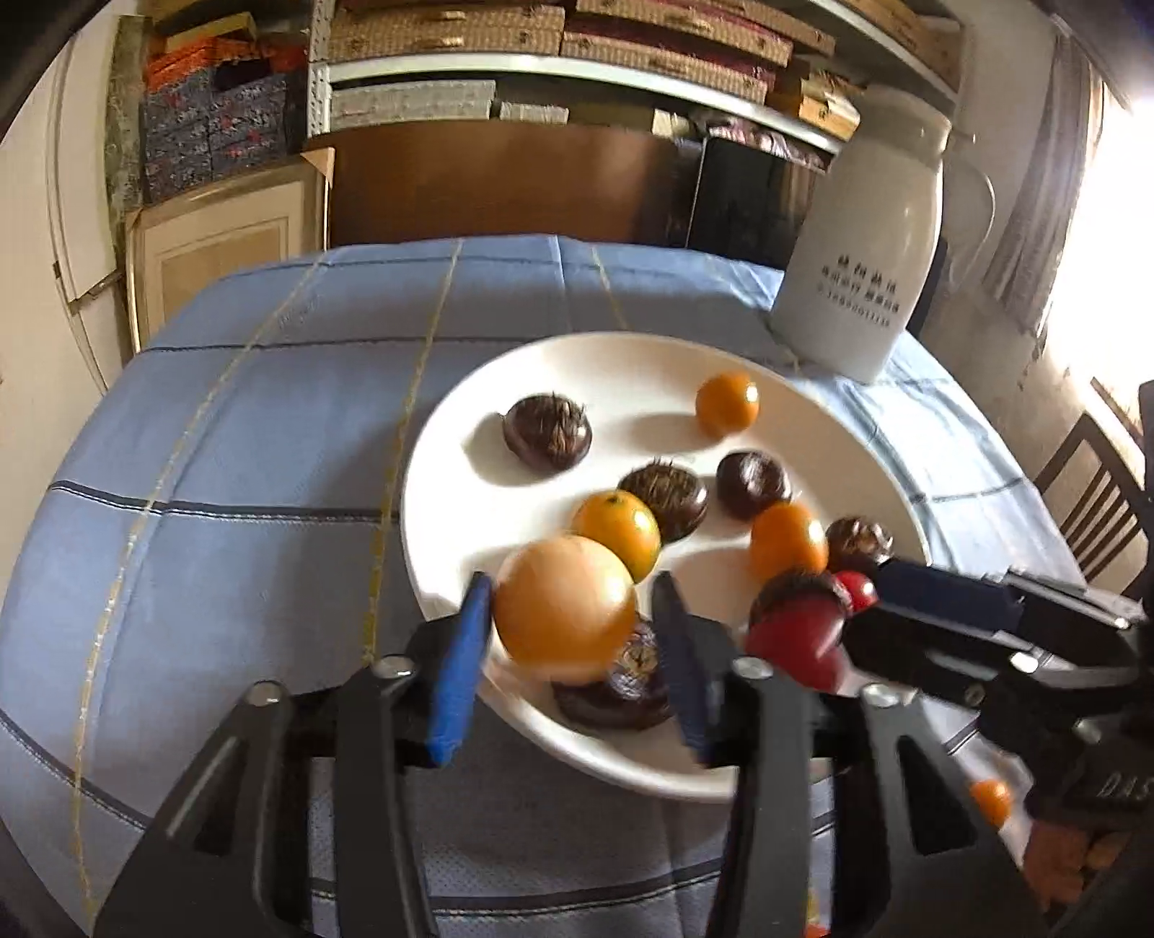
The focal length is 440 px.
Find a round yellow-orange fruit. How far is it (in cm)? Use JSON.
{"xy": [567, 597], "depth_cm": 10.4}
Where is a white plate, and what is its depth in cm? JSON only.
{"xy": [470, 503], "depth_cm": 18.4}
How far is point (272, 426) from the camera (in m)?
0.22
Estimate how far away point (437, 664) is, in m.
0.08
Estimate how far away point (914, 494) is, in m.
0.26
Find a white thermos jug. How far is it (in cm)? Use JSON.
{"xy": [863, 252], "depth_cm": 28.4}
